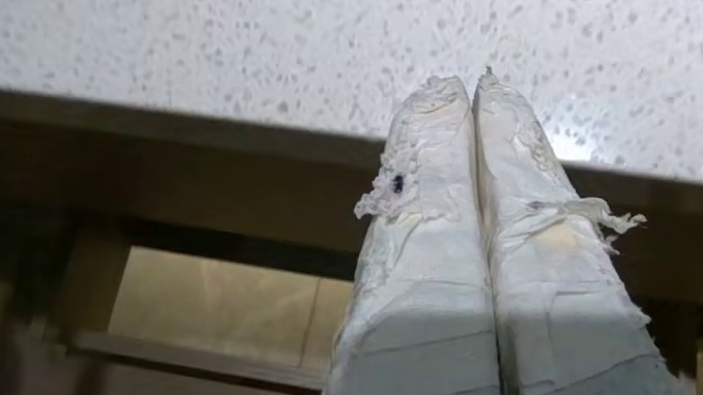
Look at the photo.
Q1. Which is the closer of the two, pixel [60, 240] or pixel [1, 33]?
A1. pixel [1, 33]

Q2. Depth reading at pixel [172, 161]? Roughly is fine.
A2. 39 centimetres

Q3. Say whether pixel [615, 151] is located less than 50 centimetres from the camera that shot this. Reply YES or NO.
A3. YES

